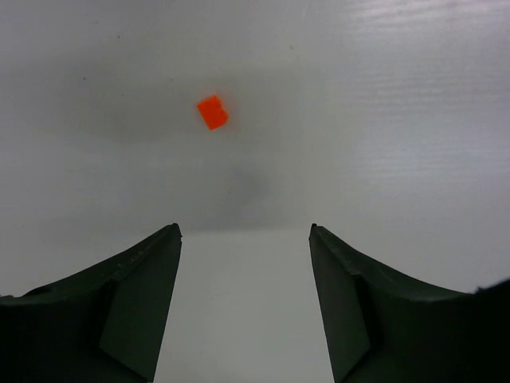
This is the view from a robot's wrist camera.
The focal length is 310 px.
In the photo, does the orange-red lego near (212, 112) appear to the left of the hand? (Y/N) Y
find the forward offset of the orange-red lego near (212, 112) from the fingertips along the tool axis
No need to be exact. 6 centimetres
